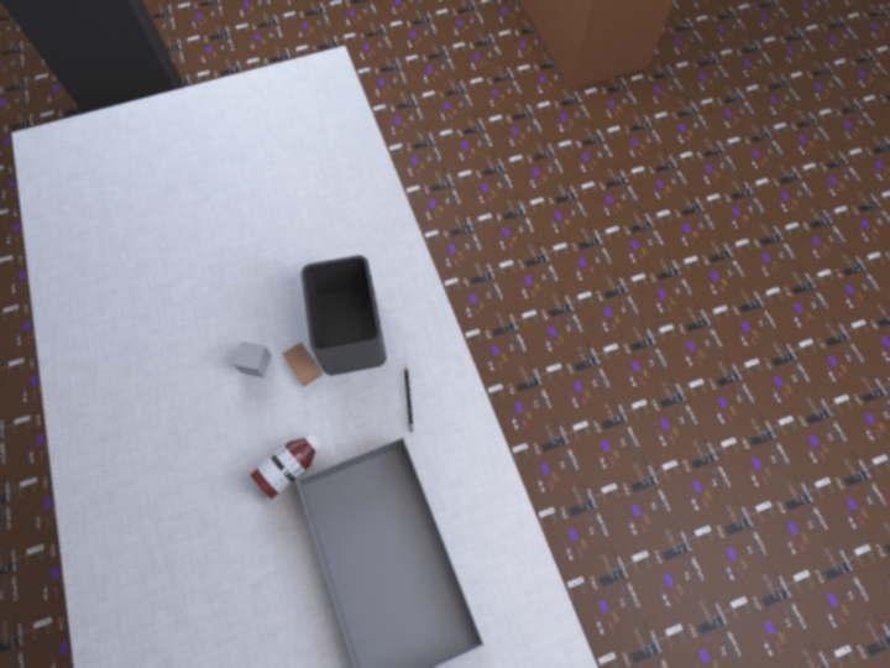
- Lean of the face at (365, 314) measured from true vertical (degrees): 90
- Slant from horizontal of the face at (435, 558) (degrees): 0
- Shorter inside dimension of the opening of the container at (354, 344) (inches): 3.9
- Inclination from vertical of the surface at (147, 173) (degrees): 90
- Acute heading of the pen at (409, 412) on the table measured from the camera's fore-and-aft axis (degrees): 7
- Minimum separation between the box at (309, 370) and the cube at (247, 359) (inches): 0.8
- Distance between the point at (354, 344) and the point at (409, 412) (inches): 5.9
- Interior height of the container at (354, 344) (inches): 4.0
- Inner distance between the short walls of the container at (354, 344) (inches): 5.8
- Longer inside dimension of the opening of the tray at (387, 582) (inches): 12.1
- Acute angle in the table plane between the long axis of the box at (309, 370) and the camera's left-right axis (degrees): 55
